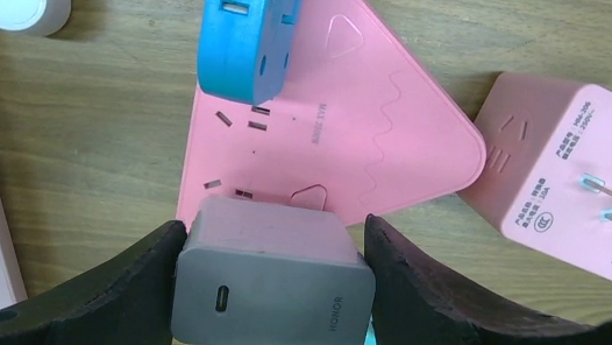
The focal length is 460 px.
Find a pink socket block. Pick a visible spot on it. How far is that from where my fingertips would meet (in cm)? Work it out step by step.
Where the fingertips would meet: pixel (275, 230), depth ≈ 14.9 cm
Pink socket block: pixel (552, 132), depth ≈ 15.6 cm
Forward = object depth - fingertip depth = 15.6 - 14.9 = 0.7 cm
Right of the fingertips ≈ 9.4 cm
Down from the fingertips ≈ -3.2 cm
Straight-line distance = √(forward² + right² + down²) = √(0.7² + 9.4² + (-3.2)²) = 10.0 cm
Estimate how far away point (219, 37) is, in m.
0.119
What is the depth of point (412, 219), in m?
0.229
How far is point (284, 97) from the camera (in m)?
0.175
